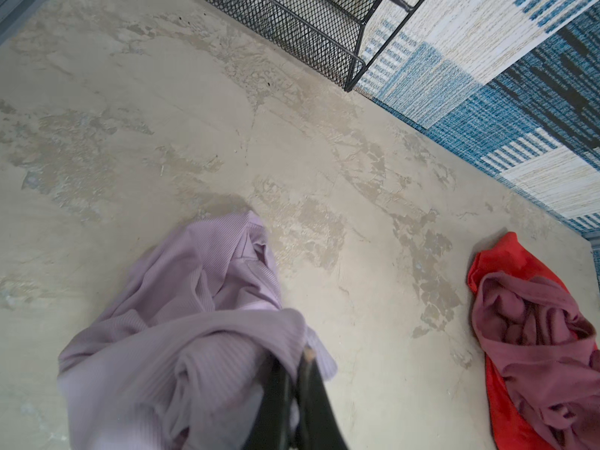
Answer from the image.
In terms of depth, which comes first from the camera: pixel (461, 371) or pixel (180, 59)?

pixel (180, 59)

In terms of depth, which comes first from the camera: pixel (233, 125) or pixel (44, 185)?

pixel (44, 185)

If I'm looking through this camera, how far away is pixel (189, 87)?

12.5 inches

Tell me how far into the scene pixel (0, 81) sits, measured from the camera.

9.5 inches

